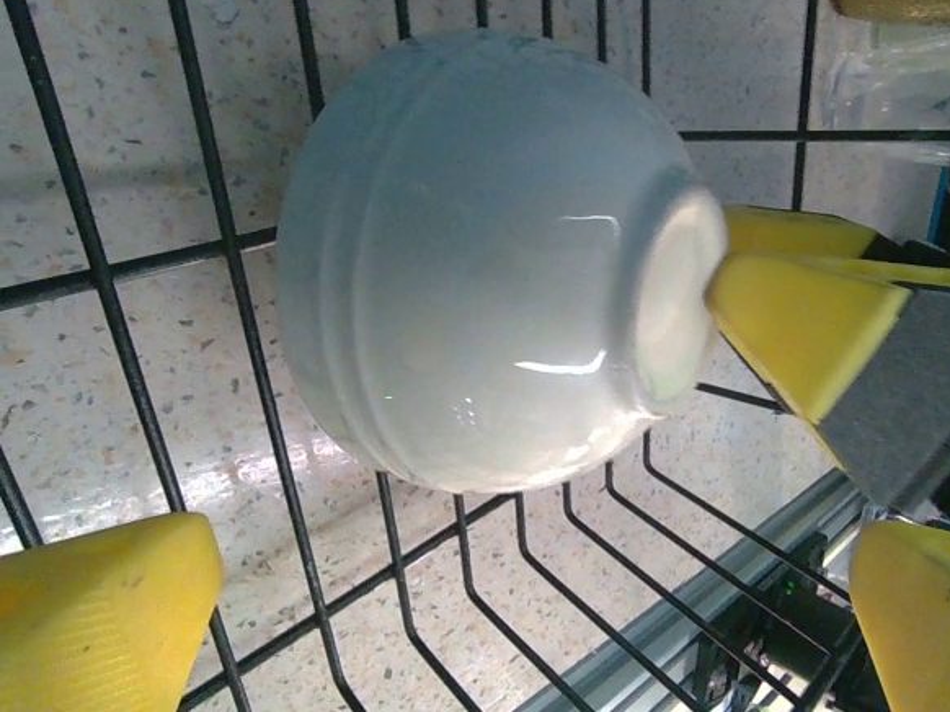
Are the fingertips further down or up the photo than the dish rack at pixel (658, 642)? Up
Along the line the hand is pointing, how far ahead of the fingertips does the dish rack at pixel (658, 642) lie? 188 mm
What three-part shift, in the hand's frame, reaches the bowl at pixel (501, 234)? Left: 6 mm; up: 35 mm; forward: 40 mm
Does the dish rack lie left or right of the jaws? Right
